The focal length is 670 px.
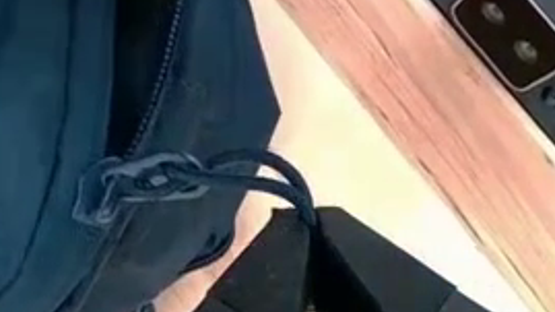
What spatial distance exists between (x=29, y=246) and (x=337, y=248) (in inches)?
2.49

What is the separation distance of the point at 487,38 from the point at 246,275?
0.658 feet

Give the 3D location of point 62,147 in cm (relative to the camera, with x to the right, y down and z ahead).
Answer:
(-3.9, -0.2, 12.1)

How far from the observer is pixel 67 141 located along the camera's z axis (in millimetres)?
122

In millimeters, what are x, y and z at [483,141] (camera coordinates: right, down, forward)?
(81, -6, 266)

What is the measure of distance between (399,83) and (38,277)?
180 mm

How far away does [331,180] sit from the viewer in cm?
25.9

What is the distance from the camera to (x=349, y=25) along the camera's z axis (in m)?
0.27

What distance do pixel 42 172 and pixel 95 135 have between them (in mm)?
13

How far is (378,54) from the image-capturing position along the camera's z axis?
0.880 feet

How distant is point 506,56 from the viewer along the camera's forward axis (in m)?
0.25

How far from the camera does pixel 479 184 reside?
0.865ft

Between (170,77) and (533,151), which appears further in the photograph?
(533,151)

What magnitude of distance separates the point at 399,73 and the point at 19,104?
174 millimetres

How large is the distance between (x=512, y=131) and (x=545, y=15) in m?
0.06

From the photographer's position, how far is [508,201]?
0.26 m

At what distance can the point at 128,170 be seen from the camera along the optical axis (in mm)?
118

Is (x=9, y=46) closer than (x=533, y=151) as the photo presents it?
Yes

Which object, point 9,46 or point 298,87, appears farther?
point 298,87

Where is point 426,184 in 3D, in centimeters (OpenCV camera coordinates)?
(5.7, 1.1, 26.2)

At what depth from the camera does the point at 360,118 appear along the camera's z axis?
0.26 meters
